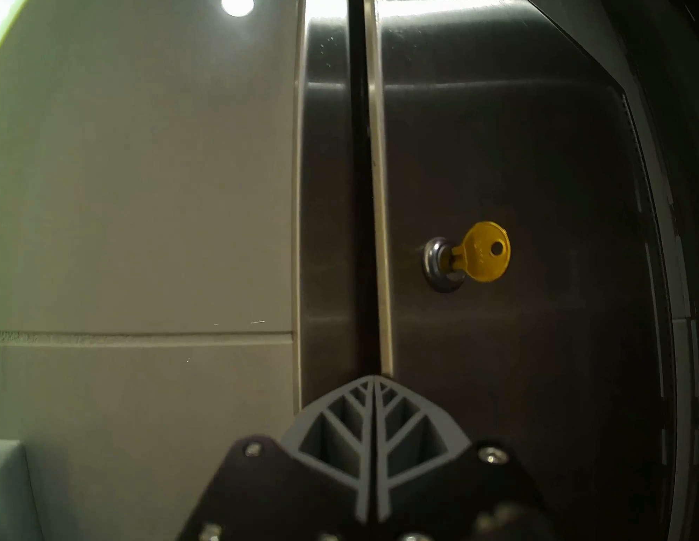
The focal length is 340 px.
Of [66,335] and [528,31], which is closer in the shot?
[66,335]

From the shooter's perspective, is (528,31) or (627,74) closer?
(528,31)

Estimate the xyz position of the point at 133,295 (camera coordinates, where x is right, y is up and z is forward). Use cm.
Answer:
(-6.7, -0.7, 10.2)

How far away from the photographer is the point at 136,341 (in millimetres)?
100

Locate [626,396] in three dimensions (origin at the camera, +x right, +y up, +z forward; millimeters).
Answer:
(217, -98, 226)

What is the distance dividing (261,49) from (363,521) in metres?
0.166

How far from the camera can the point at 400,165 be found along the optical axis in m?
0.147

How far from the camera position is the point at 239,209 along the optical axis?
12.2 centimetres

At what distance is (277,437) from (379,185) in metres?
0.104

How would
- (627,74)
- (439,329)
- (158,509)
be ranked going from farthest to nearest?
(627,74) → (439,329) → (158,509)

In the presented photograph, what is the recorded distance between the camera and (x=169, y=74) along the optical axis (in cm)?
11.9

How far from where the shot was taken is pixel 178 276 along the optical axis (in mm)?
109

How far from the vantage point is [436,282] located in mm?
142

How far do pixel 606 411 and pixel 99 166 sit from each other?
1.034ft

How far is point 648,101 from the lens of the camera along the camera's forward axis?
0.461m

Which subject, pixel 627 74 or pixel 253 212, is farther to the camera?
pixel 627 74

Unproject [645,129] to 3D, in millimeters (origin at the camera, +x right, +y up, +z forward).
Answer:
(427, 213, 413)

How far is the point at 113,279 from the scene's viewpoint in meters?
0.100

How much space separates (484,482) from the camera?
2.47 inches

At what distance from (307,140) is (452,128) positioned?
7.8cm

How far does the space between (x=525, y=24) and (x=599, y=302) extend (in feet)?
0.736

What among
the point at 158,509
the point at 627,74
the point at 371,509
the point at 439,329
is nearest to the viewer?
the point at 371,509

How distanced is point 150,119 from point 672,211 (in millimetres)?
623
